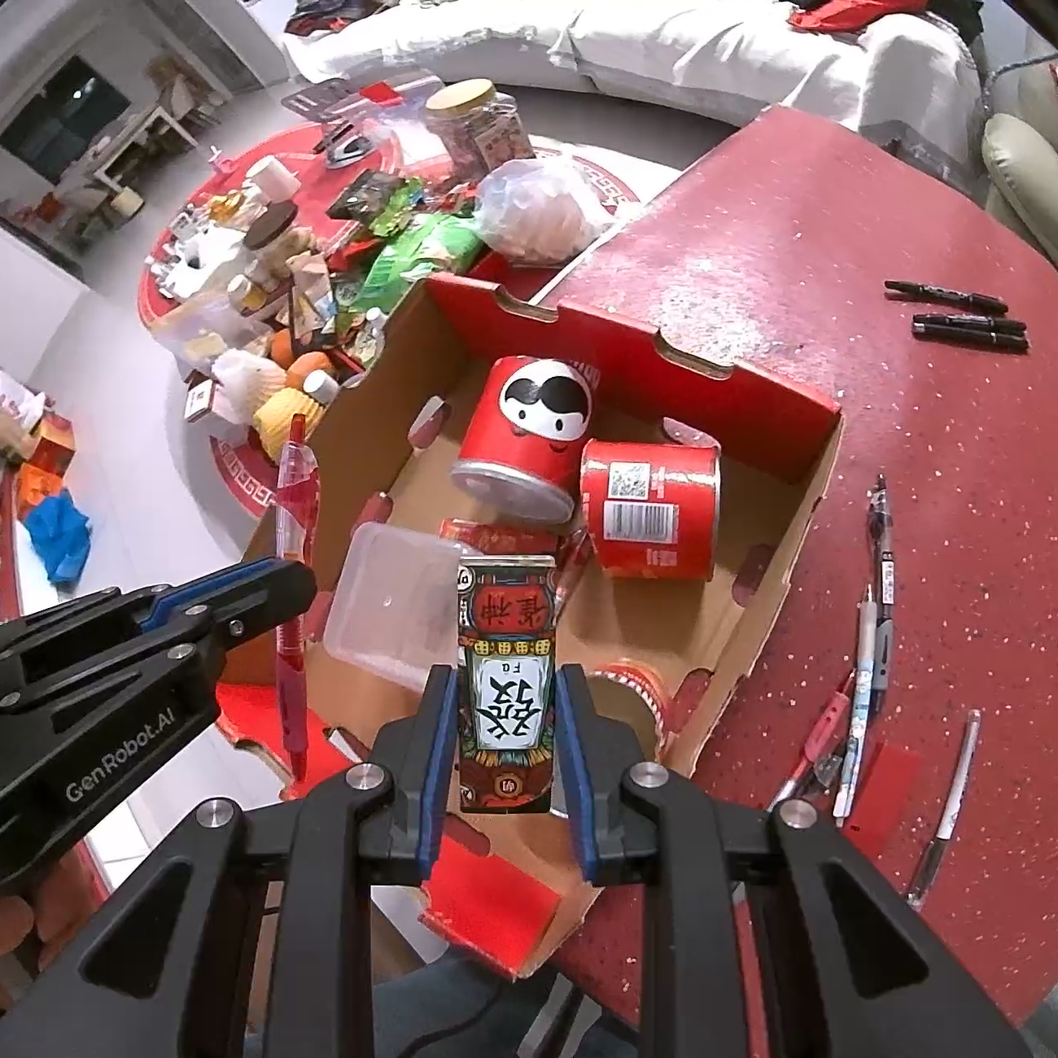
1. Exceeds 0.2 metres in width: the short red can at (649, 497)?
No.
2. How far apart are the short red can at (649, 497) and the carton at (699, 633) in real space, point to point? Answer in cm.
9 centimetres
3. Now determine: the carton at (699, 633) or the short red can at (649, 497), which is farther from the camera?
The carton is farther.
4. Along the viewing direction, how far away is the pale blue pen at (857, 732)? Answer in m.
I'd estimate 0.21 metres.
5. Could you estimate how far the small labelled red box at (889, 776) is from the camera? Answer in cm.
It's 20 centimetres away.
